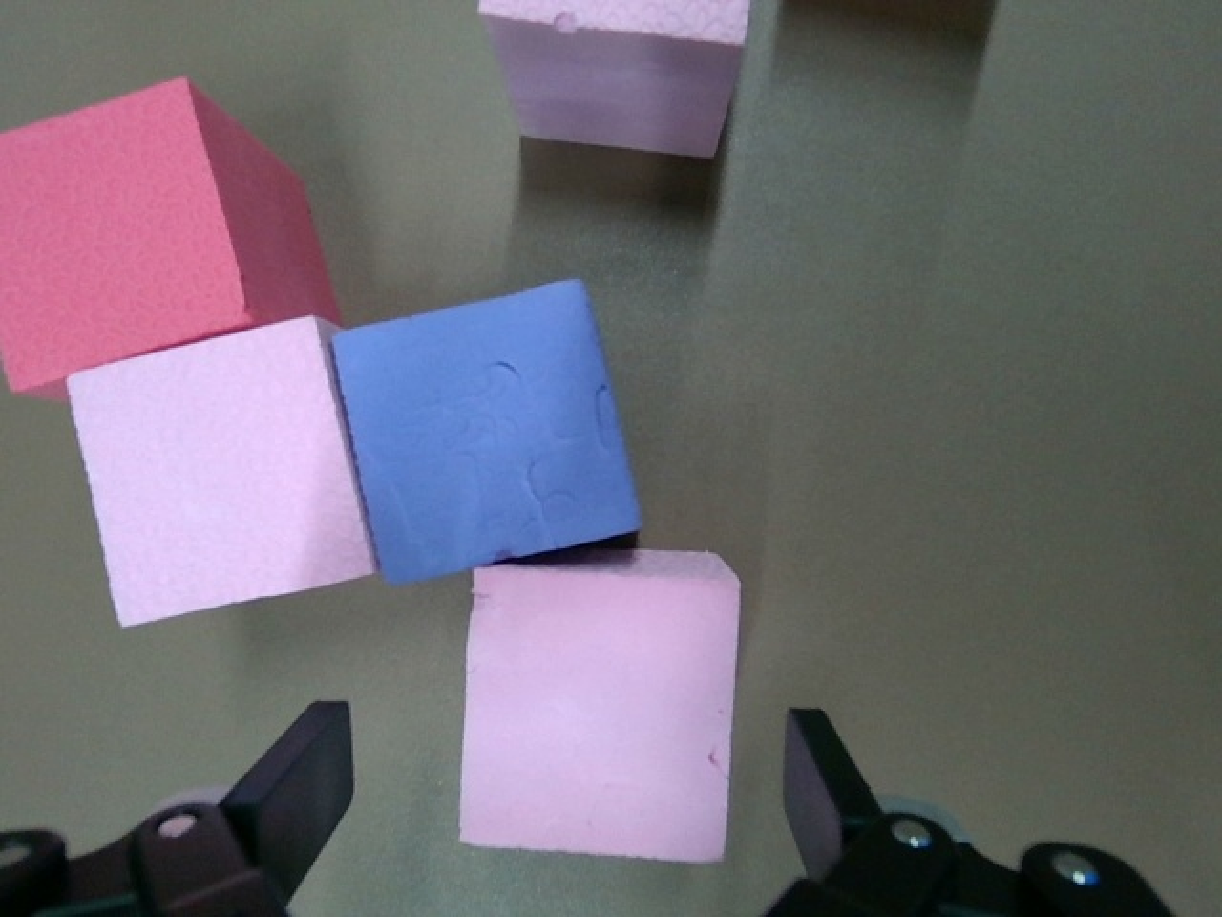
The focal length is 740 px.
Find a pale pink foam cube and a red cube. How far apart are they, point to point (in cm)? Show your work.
Pale pink foam cube: at (602, 703), depth ≈ 16.6 cm
Red cube: at (144, 230), depth ≈ 17.0 cm
Difference across the image ≈ 15.2 cm
Depth difference = 17.0 − 16.6 = 0.4 cm
Straight-line distance = √(difference across the image² + depth difference²) = √(15.2² + 0.4²) = 15.2 cm
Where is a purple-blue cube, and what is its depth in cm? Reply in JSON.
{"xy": [487, 457], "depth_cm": 16.8}
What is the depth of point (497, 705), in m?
0.167
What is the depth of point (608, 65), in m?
0.176
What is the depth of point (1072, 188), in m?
0.217
